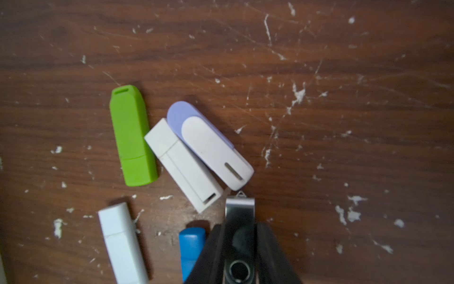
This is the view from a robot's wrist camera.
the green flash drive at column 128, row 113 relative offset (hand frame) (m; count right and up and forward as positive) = [-0.072, +0.058, +0.036]
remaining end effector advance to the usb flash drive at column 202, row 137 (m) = 0.023
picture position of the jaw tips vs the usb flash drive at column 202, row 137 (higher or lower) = lower
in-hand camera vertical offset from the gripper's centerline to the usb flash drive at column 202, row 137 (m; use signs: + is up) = +0.048
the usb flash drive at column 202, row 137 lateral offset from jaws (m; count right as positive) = -0.023
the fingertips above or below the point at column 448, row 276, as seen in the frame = above
